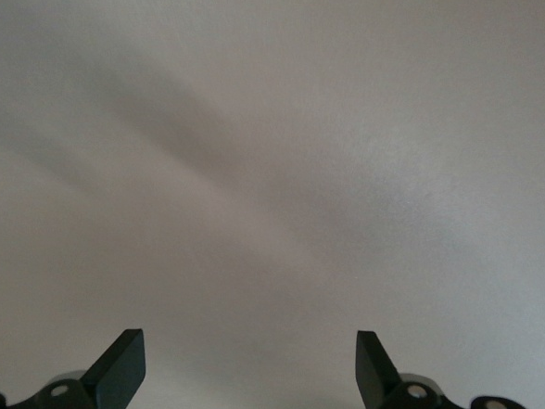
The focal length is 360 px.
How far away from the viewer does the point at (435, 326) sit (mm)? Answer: 335 millimeters
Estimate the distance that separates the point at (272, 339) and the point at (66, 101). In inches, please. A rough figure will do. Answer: 10 inches
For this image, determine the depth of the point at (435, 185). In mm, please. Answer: 281 millimeters
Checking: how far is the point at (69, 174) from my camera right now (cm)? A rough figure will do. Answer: 25 centimeters
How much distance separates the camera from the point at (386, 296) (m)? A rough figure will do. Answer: 0.32 meters
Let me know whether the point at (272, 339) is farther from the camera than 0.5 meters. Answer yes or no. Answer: no
